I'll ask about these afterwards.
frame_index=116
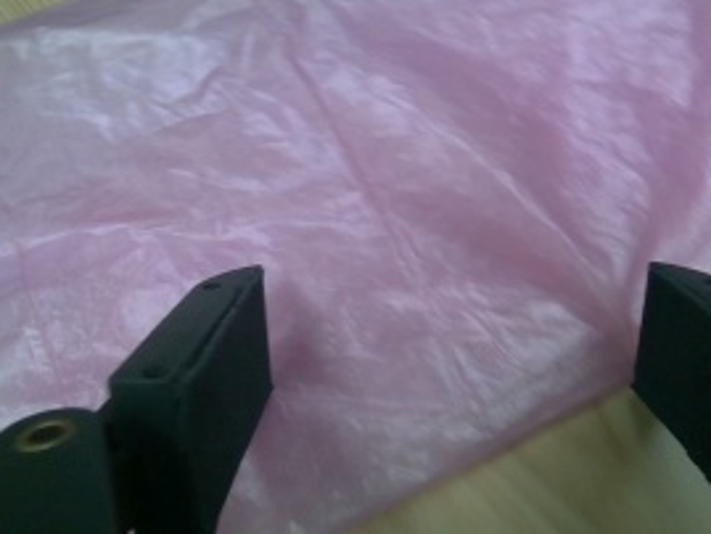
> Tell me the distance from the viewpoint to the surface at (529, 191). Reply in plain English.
Around 141 mm.
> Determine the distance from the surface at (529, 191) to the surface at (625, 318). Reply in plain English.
My estimate is 38 mm.
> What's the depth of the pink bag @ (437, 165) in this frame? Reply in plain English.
Roughly 146 mm from the viewpoint.
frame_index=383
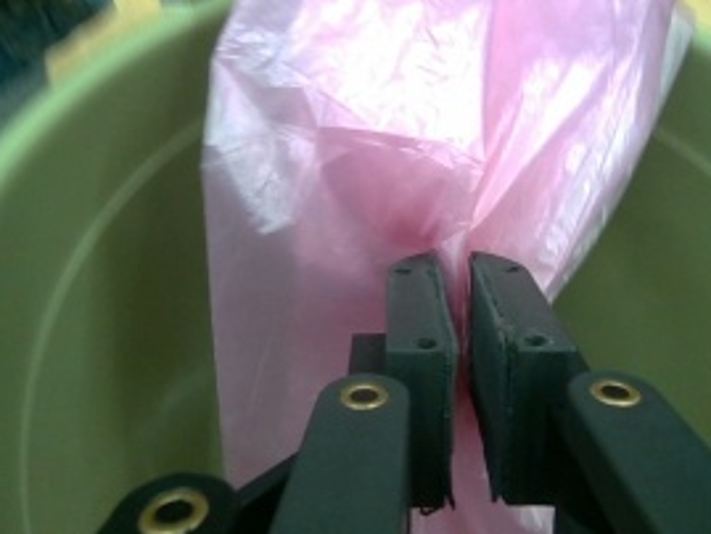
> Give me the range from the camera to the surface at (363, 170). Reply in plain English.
About 117 mm.
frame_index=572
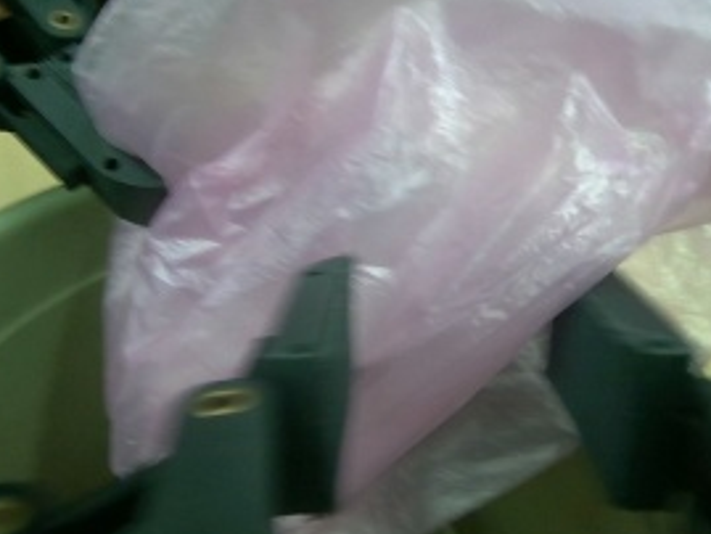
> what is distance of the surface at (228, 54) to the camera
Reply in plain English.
Depth: 119 mm.
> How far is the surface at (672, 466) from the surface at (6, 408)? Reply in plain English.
~177 mm
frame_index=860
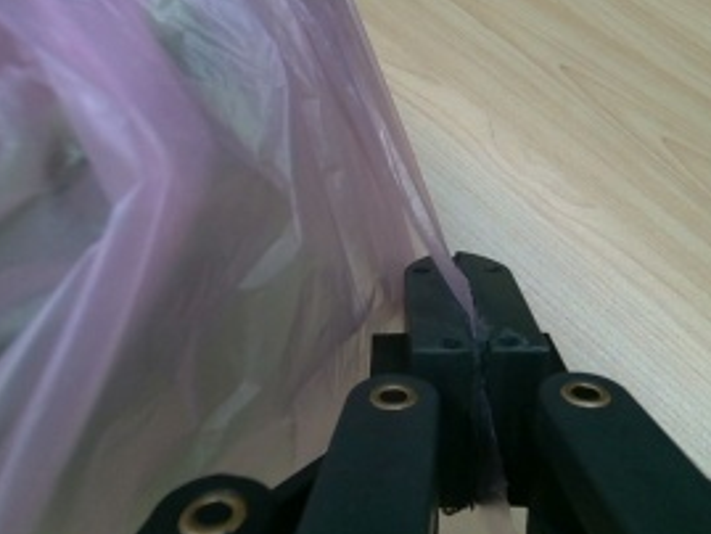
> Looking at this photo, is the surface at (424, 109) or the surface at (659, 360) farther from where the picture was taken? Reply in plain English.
The surface at (424, 109), I'd say.
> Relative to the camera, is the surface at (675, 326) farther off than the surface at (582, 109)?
No.
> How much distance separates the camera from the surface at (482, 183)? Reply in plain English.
That's 296 mm.
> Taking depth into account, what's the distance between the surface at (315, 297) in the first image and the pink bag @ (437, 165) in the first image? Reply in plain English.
Approximately 46 mm.
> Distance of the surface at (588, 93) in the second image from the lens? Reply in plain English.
It's roughly 127 mm from the lens.
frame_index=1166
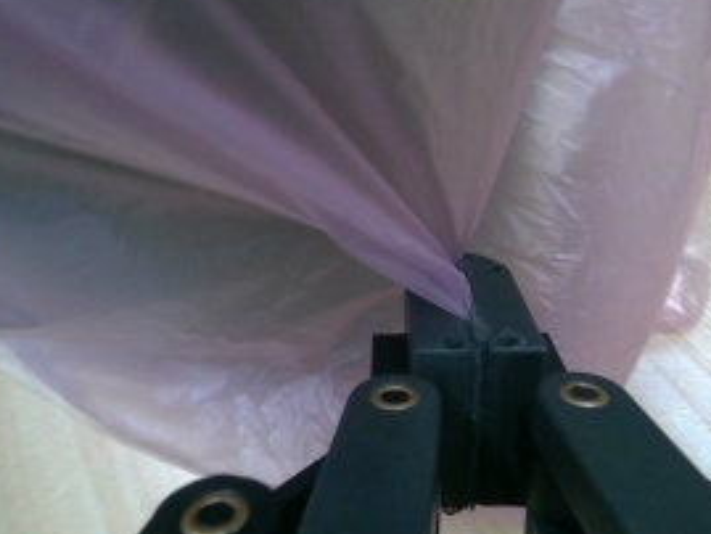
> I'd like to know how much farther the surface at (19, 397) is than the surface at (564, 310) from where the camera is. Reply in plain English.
About 47 mm.
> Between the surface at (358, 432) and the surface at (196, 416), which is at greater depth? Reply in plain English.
The farther one is the surface at (196, 416).
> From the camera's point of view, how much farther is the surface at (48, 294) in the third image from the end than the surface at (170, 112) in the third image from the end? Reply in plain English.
Close to 57 mm.
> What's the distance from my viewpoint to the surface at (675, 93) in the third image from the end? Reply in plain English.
The surface at (675, 93) in the third image from the end sits about 93 mm away.
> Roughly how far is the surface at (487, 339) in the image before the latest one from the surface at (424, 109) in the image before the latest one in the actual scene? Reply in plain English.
267 mm
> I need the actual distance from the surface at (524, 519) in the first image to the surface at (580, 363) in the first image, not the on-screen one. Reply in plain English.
About 37 mm, straight-line.
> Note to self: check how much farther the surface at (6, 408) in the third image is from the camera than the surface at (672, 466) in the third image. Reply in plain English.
Roughly 104 mm.
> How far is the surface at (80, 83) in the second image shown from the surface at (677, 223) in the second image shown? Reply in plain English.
About 172 mm, straight-line.
